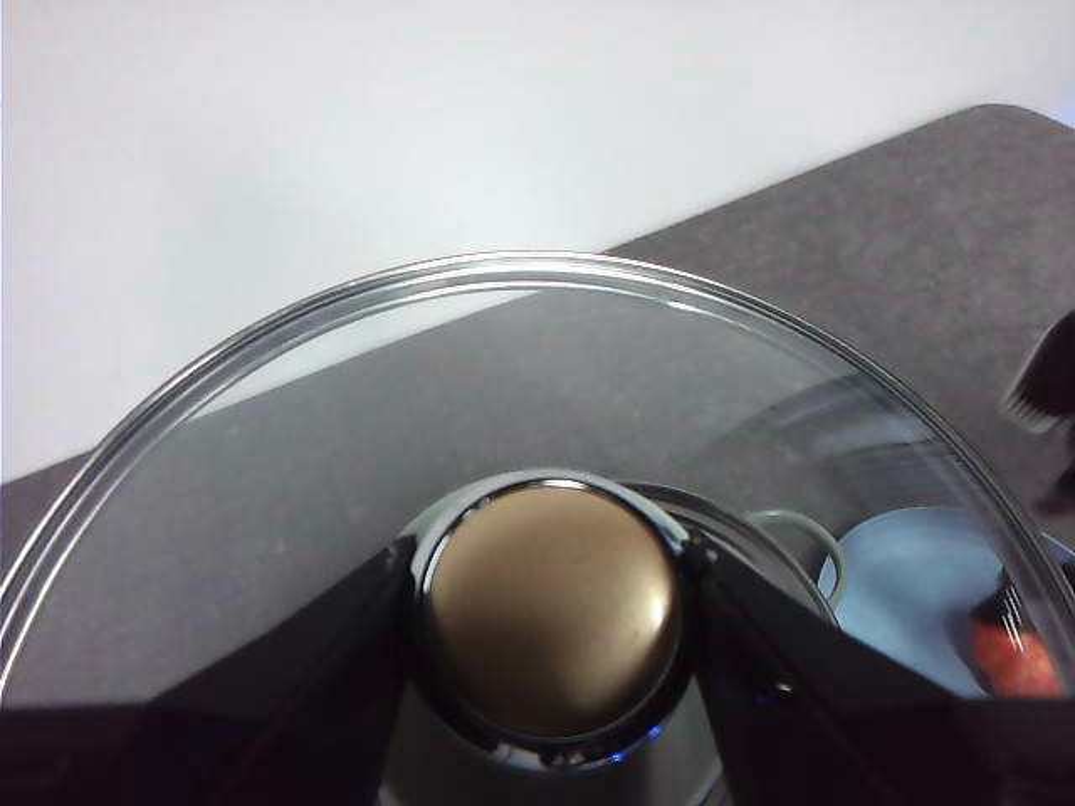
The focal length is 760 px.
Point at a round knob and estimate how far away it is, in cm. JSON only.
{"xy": [555, 595], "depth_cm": 10.7}
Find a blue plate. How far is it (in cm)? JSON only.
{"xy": [924, 566], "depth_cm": 55.9}
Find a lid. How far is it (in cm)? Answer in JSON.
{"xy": [281, 460], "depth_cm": 70.1}
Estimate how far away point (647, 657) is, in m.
0.104
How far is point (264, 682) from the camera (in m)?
0.083
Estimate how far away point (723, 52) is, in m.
0.750
